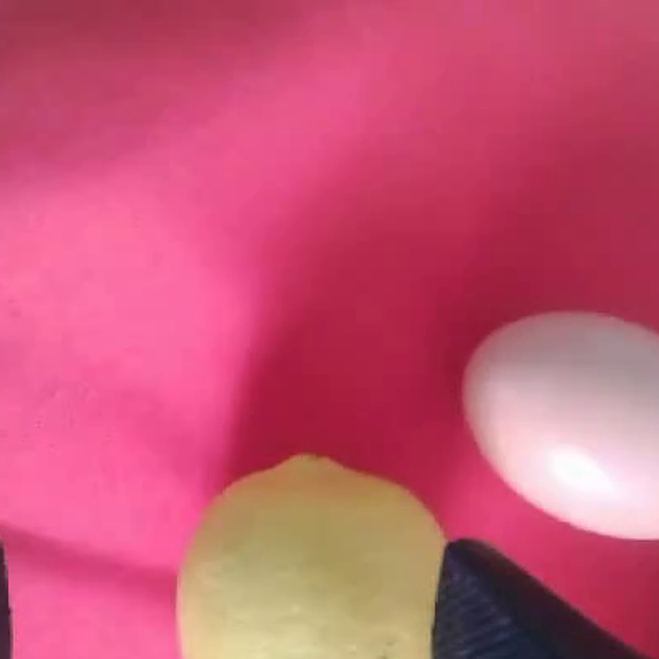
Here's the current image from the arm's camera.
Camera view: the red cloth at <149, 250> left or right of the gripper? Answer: left
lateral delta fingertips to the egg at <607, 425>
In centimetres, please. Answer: 7 cm right
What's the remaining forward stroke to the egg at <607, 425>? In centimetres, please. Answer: around 4 cm
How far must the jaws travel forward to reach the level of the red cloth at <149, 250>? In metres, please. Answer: around 0.08 m
